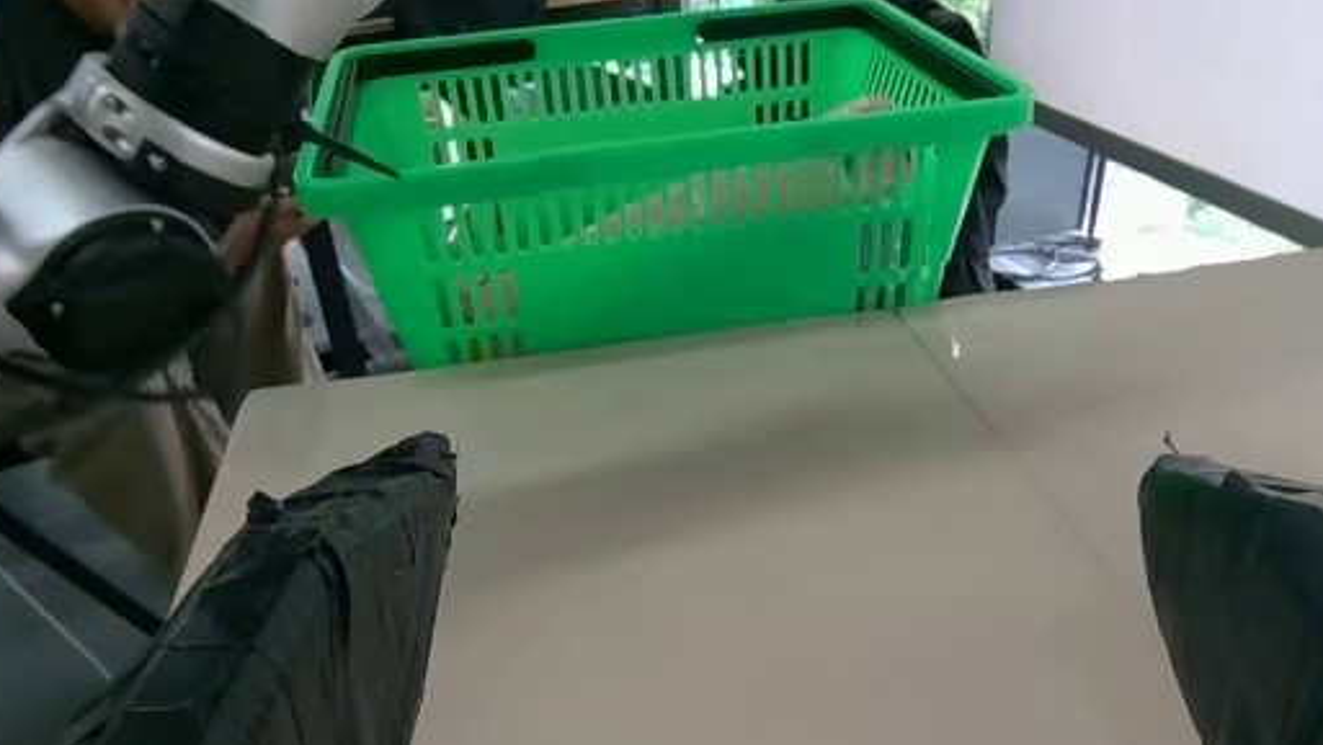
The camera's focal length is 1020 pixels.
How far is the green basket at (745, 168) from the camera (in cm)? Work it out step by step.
True size ≈ 36.6 cm
Edges: (317, 215), (986, 143)
Size in pixels = √((986 - 317)² + (215 - 143)²) = 673 px
Distance = focal length · true size / size in pixels = 1020 · 36.6 / 673 = 55.5 cm
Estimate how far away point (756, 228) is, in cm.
57.9
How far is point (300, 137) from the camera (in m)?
0.37
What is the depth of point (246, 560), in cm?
7.1
